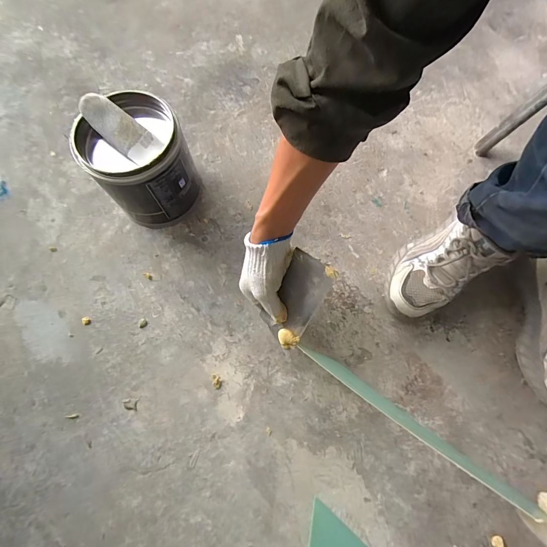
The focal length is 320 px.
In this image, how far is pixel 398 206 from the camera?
1.982 ft

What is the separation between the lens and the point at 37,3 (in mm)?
733

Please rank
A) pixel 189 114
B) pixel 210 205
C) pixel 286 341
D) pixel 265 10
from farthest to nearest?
pixel 265 10 → pixel 189 114 → pixel 210 205 → pixel 286 341

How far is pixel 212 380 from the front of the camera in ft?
1.669

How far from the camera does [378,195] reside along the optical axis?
608mm

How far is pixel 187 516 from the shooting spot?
457mm

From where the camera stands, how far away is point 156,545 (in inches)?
17.58

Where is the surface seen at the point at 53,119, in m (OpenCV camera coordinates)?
(-0.447, -0.312, 0.648)

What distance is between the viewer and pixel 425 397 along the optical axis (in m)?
0.506

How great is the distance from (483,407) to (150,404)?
52.5 cm

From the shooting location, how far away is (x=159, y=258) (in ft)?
1.861

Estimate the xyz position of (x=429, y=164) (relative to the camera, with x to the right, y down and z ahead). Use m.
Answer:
(0.311, -0.217, 0.635)

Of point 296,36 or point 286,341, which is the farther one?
point 296,36

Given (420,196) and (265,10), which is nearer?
(420,196)

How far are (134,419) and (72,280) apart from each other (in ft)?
0.848

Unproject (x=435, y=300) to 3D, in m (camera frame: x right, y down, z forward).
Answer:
(0.256, 0.043, 0.504)

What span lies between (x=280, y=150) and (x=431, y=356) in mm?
409

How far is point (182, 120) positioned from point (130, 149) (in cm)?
23.8

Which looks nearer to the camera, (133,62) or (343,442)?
(343,442)

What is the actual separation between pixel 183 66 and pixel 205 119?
0.149 meters

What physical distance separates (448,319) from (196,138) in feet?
1.910

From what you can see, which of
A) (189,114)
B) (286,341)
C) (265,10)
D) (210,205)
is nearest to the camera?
(286,341)

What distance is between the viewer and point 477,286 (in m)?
0.560
